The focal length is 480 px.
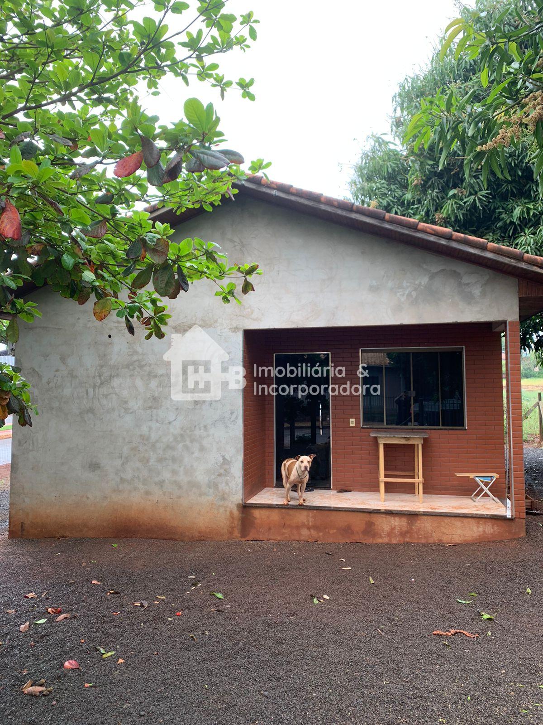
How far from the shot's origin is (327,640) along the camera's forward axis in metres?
4.04

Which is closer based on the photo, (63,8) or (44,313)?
(63,8)

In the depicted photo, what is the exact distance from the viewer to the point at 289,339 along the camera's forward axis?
831 centimetres

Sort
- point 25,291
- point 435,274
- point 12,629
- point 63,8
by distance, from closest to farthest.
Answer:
1. point 63,8
2. point 12,629
3. point 435,274
4. point 25,291

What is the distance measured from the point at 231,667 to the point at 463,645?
1.89 m

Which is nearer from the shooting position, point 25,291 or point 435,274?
point 435,274

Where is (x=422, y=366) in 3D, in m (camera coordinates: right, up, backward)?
(2.48, -0.06, -7.91)

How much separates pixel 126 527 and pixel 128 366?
2366mm

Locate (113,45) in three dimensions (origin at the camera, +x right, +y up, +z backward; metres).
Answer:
(-0.93, 1.88, -2.85)

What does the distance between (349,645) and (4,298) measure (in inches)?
143

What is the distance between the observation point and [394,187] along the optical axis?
1211 cm

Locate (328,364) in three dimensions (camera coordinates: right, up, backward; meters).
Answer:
(0.97, -0.03, -8.21)

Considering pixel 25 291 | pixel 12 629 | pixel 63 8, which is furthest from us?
pixel 25 291

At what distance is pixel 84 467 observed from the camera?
722cm

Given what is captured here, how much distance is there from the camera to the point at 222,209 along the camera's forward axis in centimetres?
697

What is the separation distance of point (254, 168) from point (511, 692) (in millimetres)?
3986

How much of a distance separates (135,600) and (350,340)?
5064mm

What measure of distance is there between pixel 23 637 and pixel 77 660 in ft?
2.70

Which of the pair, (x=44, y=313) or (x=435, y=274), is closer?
(x=435, y=274)

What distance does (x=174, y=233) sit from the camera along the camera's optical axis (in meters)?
7.18

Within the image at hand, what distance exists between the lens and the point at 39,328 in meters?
7.48

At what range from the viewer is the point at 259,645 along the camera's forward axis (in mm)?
3975

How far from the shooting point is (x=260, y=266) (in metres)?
6.85
